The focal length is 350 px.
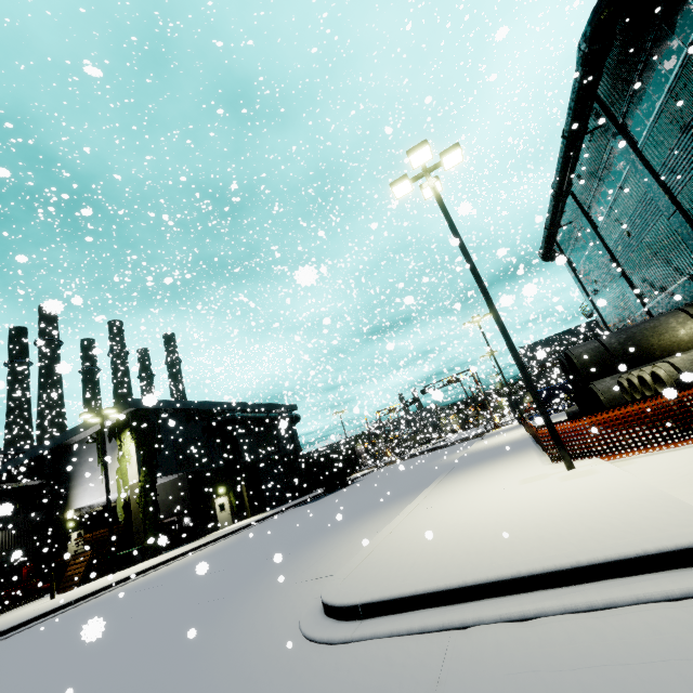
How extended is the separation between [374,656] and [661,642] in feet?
8.72

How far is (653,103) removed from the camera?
14023mm

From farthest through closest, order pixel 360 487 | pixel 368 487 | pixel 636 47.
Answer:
pixel 360 487
pixel 368 487
pixel 636 47

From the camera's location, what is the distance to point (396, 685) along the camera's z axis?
3.23m

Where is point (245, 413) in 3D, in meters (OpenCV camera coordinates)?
(-10.73, 7.06, 36.72)

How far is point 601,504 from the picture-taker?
5438mm

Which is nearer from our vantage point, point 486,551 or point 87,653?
point 486,551

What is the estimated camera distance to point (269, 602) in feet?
22.5

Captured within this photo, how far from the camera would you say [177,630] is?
701 cm

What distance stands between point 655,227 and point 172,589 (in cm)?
2583

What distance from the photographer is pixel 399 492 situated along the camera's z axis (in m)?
17.3

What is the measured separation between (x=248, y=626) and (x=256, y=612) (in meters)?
0.66

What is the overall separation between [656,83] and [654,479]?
15643 mm

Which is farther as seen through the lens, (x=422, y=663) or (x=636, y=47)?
(x=636, y=47)

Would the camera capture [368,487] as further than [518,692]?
Yes

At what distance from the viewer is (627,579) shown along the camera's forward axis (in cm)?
354

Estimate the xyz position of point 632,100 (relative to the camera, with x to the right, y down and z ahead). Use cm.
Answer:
(1242, -1069, 1503)

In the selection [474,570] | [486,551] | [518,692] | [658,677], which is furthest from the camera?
[486,551]

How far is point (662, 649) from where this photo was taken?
2656 mm

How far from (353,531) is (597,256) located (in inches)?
1005

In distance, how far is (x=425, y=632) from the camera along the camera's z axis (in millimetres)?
3949

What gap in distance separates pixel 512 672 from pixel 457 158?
12370 mm

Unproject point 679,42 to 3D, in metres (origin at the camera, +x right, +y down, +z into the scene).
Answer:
(11.31, -10.32, 11.77)
